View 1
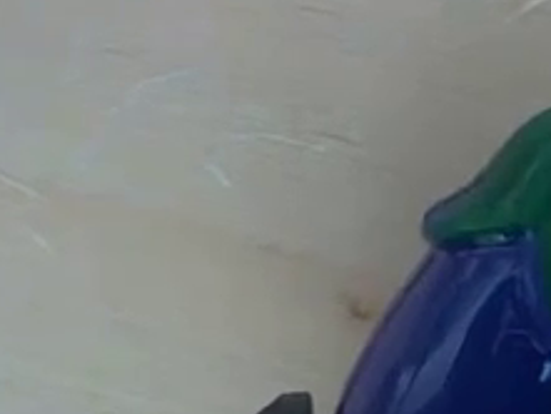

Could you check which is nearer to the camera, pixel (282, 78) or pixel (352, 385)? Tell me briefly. Pixel (352, 385), I think.
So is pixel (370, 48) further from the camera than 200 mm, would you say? No.
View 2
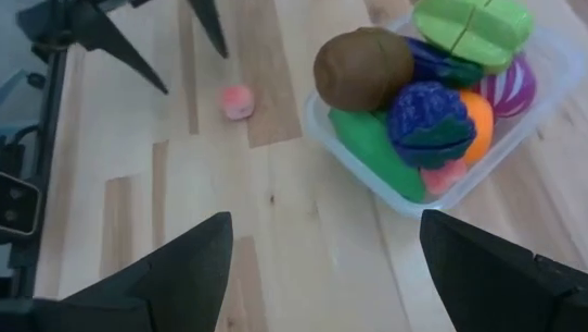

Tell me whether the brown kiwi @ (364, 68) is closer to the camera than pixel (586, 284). No.
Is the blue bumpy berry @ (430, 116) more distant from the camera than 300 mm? No.
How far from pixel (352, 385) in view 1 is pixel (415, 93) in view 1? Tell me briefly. Just about 42 mm.
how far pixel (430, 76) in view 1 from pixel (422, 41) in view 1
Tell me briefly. Just about 5 mm.
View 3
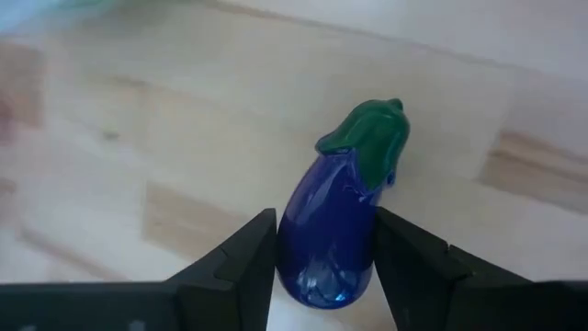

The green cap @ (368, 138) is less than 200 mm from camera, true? Yes.
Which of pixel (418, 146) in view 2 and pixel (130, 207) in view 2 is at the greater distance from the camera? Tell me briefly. Pixel (130, 207) in view 2 is further.
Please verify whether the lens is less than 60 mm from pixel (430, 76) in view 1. No.
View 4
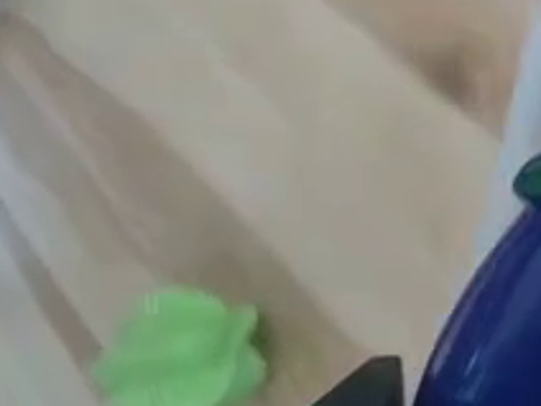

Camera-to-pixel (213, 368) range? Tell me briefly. 298 mm or so.
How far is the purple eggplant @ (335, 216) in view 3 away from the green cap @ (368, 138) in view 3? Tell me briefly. Around 25 mm.
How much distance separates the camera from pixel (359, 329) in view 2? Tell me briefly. Around 235 mm.
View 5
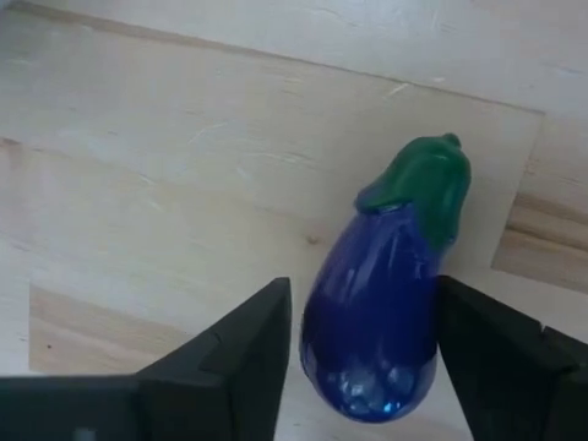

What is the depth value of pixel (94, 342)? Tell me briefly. The camera is 154 mm from pixel (94, 342).
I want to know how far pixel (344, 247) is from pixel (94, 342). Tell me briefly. Estimated: 112 mm.
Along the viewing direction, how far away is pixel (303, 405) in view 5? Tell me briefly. 136 mm from the camera.
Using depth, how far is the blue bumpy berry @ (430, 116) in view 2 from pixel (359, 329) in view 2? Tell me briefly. Looks like 146 mm.
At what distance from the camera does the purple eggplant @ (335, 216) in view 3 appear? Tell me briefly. I'd say 89 mm.
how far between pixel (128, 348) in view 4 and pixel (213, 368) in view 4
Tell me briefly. Best guess: 33 mm.
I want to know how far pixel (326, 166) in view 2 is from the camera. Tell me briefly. It's 287 mm away.
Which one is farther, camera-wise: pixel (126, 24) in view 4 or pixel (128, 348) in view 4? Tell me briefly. Pixel (126, 24) in view 4 is the farther one.
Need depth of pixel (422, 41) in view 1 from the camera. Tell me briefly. I'd say 111 mm.
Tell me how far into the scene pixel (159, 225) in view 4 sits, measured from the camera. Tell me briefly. 372 mm.
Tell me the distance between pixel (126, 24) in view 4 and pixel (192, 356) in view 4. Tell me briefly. Around 177 mm, point to point.
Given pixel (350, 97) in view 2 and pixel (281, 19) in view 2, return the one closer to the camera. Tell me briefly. The closer one is pixel (350, 97) in view 2.
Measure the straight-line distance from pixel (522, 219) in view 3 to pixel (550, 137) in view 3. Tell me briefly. Around 33 mm.
